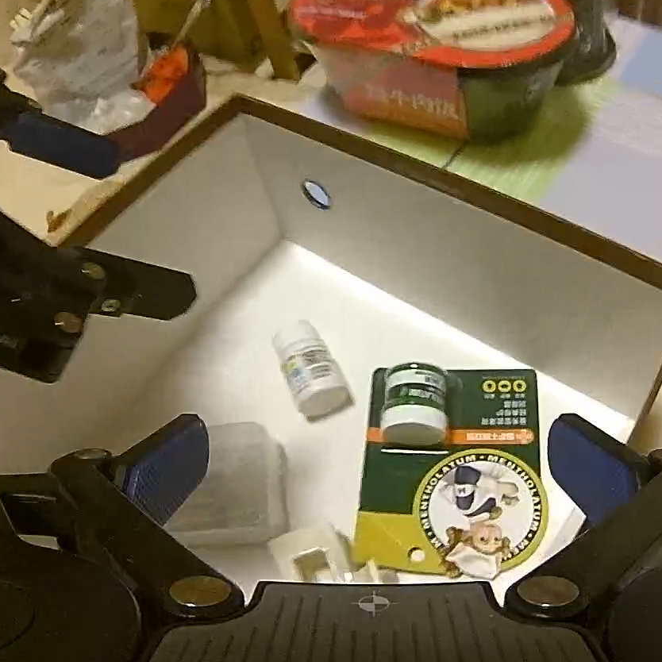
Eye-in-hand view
### Which edge should a side-to-side scan start from, right or left, if the green packet located at <460, 507> is meant to come ahead of the small white bottle located at <315, 379>?
right

### After a 90-degree clockwise rotation of the image, is the small white bottle located at <315, 379> positioned below or above the green packet located at <460, 507>?
above

